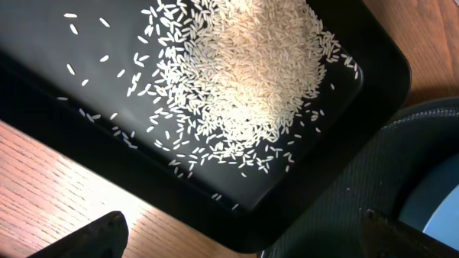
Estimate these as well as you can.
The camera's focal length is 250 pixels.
Centering the claw on the black tray at [38, 46] means moving it 13.2 centimetres left and 5.4 centimetres up.
The fingertips would draw level with the black tray at [38, 46] after a forward move of 9.5 centimetres.
